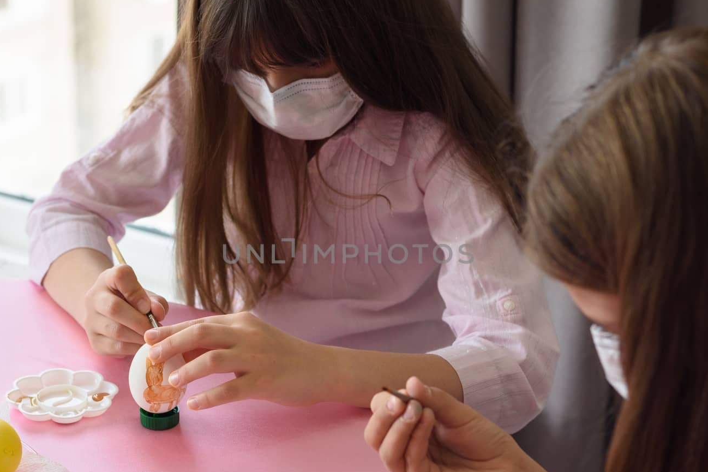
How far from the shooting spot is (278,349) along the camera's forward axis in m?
0.84

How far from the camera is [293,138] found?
3.58 ft

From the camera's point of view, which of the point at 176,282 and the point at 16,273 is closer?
the point at 176,282

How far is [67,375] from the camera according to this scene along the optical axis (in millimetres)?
881

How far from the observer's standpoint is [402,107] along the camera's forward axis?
105cm

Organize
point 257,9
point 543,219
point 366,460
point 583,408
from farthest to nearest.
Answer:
1. point 583,408
2. point 257,9
3. point 366,460
4. point 543,219

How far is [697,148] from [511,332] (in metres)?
0.47

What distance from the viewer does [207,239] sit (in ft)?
3.74

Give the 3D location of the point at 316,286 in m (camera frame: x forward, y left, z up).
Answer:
(1.18, 0.05, -0.07)

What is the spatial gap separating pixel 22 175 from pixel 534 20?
5.29 feet

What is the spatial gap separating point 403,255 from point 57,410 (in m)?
0.52

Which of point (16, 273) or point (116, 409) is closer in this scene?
point (116, 409)

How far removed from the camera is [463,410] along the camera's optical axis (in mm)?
717

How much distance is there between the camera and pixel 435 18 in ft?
3.39

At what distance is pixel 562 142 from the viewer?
59 centimetres

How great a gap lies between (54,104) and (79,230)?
1.32 meters

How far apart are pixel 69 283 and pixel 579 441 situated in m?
0.91

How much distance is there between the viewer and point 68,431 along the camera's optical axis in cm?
80

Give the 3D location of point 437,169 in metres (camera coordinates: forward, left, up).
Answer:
(1.07, -0.11, 0.08)

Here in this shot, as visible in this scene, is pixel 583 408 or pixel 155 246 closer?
pixel 583 408

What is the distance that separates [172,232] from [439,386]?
143 cm

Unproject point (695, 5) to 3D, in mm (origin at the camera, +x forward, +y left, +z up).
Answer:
(1261, -507, 342)

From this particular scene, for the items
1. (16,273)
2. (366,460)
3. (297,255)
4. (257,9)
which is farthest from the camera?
(16,273)
